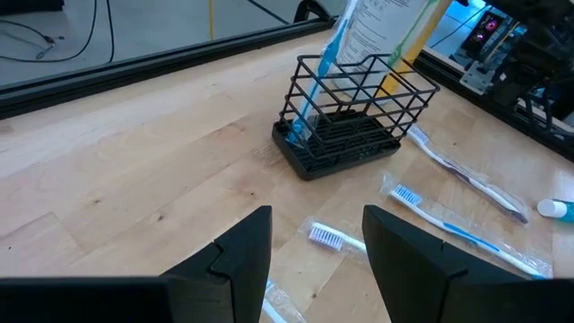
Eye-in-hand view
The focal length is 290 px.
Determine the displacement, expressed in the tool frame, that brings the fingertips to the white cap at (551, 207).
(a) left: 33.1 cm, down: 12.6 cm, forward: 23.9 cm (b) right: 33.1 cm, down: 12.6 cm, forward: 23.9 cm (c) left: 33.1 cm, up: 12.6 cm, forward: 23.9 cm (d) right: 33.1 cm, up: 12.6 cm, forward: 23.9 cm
(b) right: 33.1 cm, down: 12.6 cm, forward: 23.9 cm
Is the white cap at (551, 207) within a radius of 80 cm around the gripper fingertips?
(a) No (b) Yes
(b) Yes
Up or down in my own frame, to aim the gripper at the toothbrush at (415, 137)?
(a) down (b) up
(a) down
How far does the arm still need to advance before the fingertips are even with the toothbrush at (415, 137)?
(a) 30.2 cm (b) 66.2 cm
(a) 30.2 cm
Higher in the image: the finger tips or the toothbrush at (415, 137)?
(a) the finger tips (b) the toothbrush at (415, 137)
(b) the toothbrush at (415, 137)
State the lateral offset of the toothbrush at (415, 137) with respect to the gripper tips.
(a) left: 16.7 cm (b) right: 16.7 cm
(b) right: 16.7 cm
